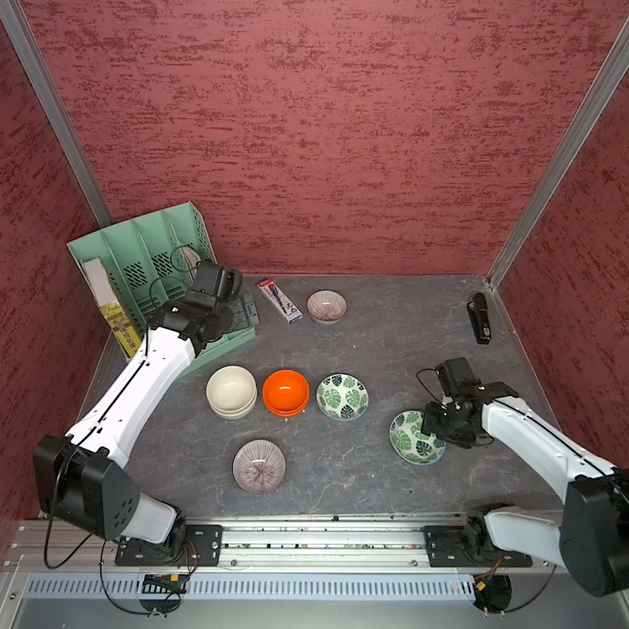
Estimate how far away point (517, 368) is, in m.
1.026
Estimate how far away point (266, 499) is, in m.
0.814
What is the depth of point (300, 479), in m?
0.839
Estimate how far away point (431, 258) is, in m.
1.216
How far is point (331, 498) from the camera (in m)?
0.818
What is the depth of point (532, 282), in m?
1.097
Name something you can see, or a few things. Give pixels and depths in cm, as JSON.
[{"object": "cream bowl", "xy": [232, 390], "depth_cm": 92.7}, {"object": "orange bowl", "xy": [285, 393], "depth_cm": 92.8}, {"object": "black stapler", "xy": [477, 310], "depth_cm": 113.3}, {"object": "striped bowl front", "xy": [259, 466], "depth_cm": 84.3}]
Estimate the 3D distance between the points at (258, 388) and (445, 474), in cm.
46.6
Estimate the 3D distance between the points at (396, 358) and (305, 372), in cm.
25.5
